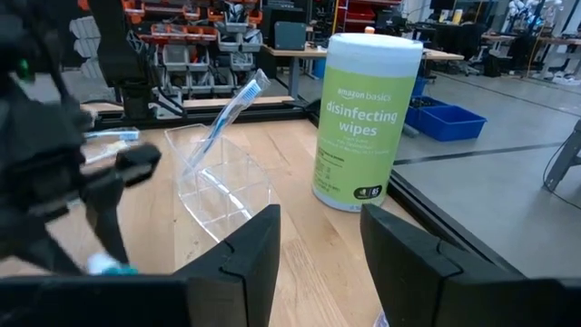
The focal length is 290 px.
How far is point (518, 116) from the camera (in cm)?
365.1
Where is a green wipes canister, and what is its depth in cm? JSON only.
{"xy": [372, 66], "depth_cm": 30.1}
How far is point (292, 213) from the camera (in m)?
0.386
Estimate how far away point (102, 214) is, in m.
0.240
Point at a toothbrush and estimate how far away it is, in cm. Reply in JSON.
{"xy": [241, 103], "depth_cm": 37.2}
